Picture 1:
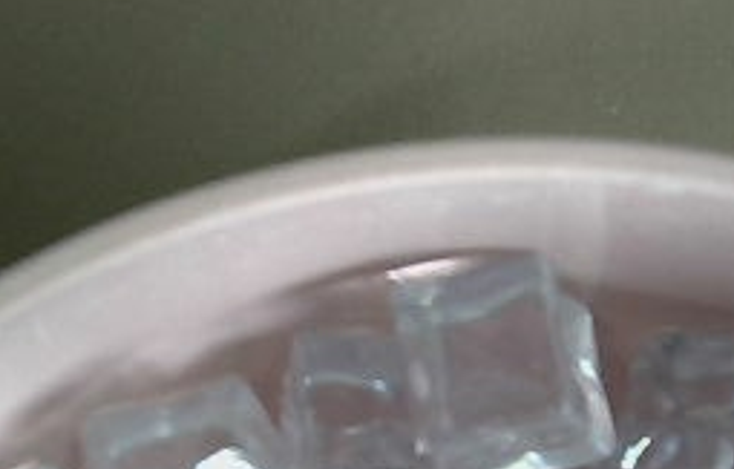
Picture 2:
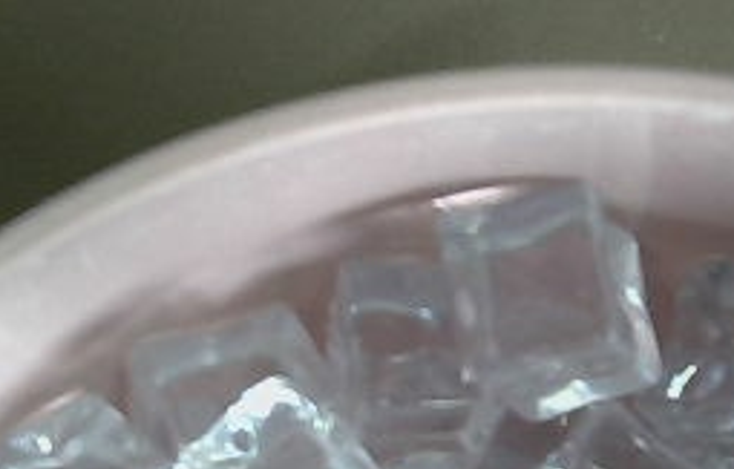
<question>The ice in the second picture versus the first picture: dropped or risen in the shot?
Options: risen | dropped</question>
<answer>risen</answer>
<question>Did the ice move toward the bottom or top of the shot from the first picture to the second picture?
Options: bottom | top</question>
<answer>top</answer>
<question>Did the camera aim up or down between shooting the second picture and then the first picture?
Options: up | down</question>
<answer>up</answer>
